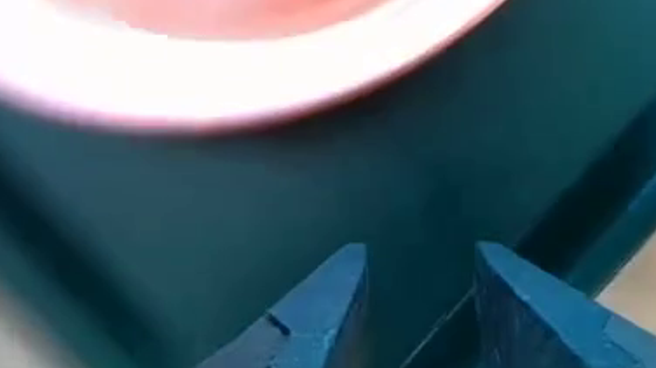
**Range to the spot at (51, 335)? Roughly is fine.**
Approximately 7 inches.

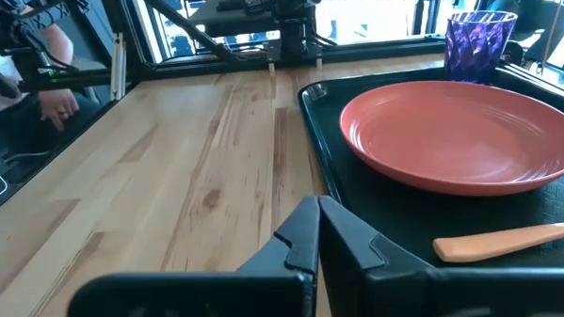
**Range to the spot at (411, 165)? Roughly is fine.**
Approximately 13 inches.

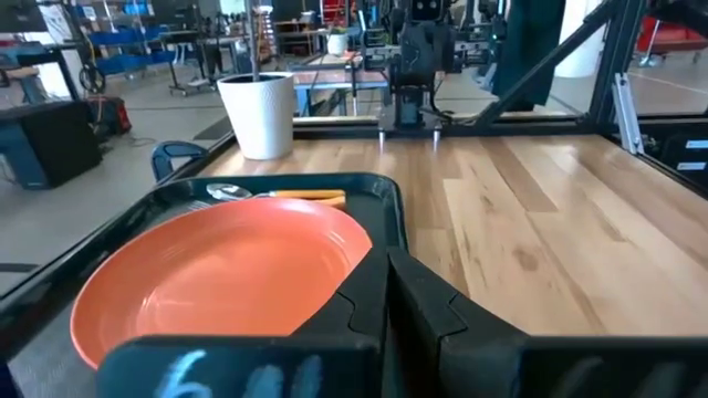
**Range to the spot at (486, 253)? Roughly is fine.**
Approximately 15 inches.

